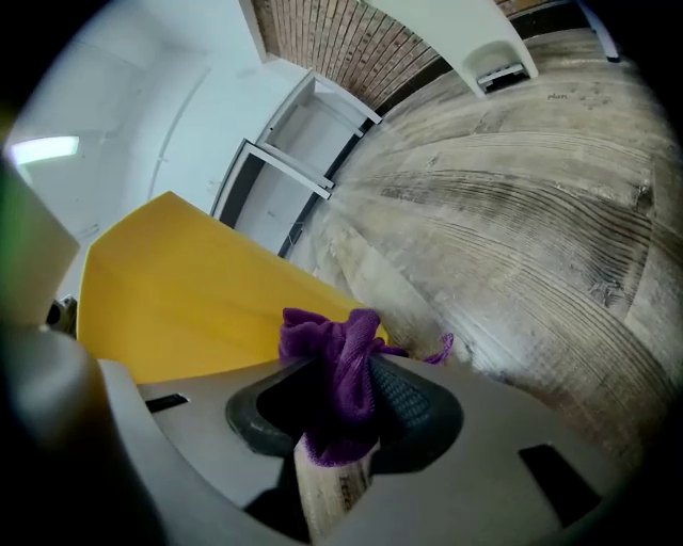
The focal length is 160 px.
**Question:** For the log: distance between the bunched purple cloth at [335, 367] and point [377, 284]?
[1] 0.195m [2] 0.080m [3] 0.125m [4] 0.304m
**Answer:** 1

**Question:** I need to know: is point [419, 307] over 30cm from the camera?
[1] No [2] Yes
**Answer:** 1

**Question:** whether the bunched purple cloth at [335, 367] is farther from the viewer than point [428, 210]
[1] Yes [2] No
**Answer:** 2

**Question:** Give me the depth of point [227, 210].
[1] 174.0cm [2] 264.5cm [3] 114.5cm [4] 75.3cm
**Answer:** 3

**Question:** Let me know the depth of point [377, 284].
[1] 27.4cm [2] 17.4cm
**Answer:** 1

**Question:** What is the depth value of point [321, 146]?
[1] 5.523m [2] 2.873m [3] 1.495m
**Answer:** 3

